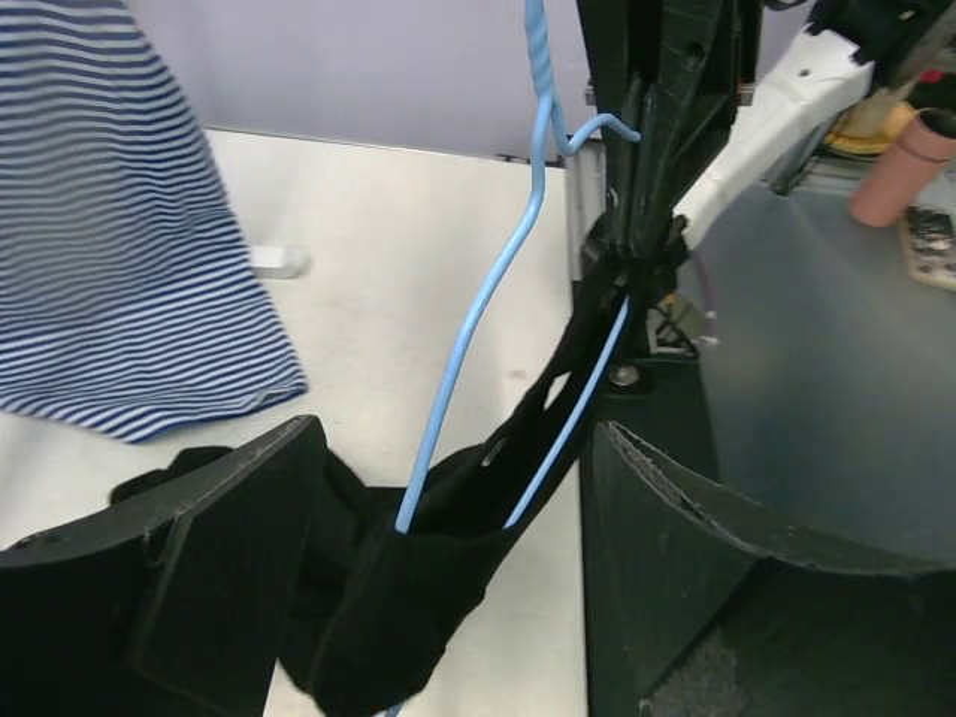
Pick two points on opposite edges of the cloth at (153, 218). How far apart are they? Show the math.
True size ≈ 29.9 cm
Opposite edges: (153, 50), (153, 435)
Apparent size = 435 - 50 = 385 px
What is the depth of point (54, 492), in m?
0.481
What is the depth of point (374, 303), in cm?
62.2
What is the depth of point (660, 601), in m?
0.095
